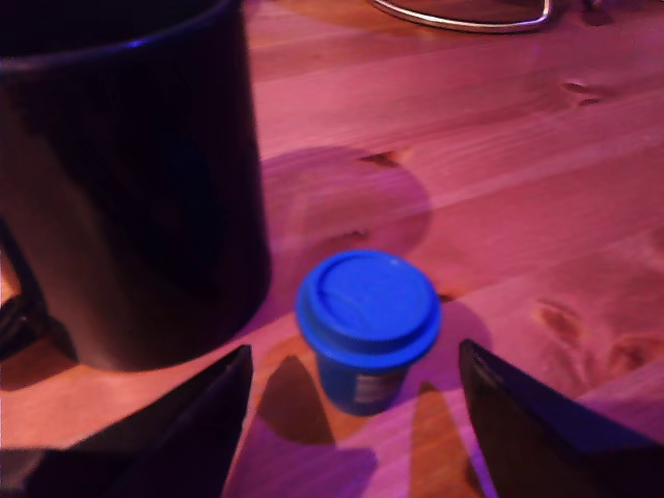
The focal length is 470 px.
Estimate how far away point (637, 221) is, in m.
0.203
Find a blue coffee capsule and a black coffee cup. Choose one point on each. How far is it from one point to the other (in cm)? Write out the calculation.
Blue coffee capsule: at (366, 322), depth ≈ 10.9 cm
Black coffee cup: at (130, 175), depth ≈ 9.9 cm
Difference across the image ≈ 6.0 cm
Depth difference = 10.9 − 9.9 = 1.0 cm
Total distance = √(difference across the image² + depth difference²) = √(6.0² + 1.0²) = 6.1 cm
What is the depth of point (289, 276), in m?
0.175
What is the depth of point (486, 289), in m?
0.173
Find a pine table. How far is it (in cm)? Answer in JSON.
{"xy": [540, 157], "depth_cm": 23.5}
